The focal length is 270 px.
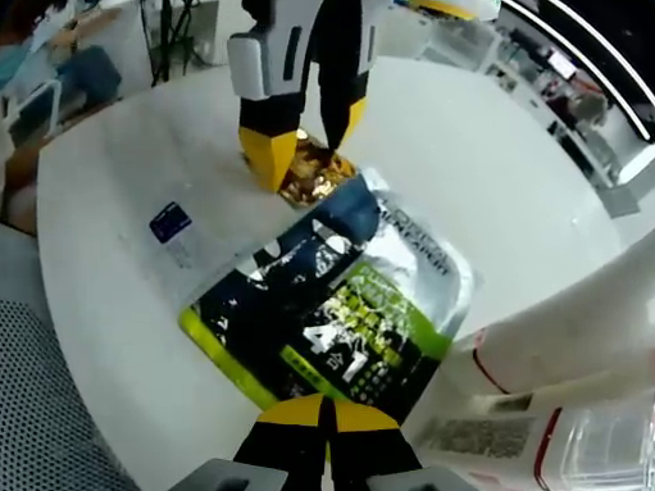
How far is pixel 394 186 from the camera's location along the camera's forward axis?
20.4 cm

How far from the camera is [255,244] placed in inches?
5.82

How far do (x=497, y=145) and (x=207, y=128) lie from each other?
15.40 inches

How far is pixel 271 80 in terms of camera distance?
0.325 ft

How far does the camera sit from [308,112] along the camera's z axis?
0.229m

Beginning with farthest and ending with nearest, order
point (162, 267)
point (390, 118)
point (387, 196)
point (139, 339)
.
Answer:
point (390, 118), point (387, 196), point (162, 267), point (139, 339)

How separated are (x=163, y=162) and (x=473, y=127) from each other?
15.54 inches

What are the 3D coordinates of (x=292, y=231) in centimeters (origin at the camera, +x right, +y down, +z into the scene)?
(-1.9, -0.8, 15.3)

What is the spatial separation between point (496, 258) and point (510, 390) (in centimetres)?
13.1

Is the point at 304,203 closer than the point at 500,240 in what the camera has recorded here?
Yes

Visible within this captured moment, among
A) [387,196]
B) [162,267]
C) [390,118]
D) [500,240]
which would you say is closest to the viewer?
[162,267]

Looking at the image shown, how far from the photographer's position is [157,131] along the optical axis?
0.175 m

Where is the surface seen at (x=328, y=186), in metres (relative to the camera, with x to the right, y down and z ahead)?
(0.001, -0.040, 0.183)

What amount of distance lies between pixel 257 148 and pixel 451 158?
8.48 inches

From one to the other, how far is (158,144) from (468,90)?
0.587 m

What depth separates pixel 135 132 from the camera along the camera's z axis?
170mm

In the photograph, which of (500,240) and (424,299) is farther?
(500,240)

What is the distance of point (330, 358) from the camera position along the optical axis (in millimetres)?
123

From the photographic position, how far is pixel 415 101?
0.314 m

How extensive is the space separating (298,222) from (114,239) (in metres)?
0.114

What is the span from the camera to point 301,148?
0.197 metres

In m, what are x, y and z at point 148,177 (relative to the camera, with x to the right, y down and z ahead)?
(-0.121, -0.049, 0.152)

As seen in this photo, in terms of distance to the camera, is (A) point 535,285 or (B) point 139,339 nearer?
(B) point 139,339
